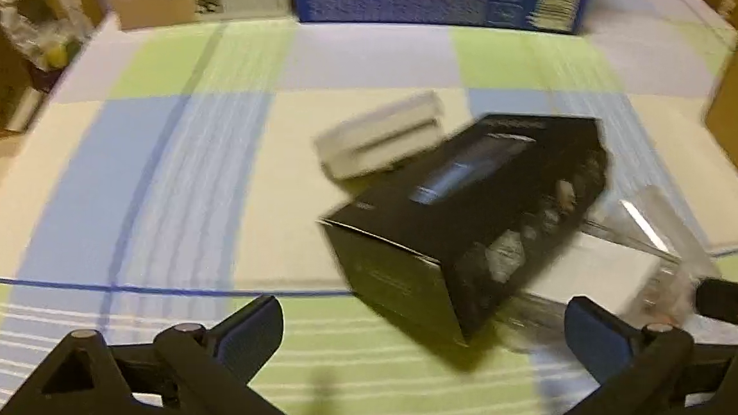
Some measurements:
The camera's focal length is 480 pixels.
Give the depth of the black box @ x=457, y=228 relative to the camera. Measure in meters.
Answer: 0.179
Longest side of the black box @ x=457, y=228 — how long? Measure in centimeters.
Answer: 14.0
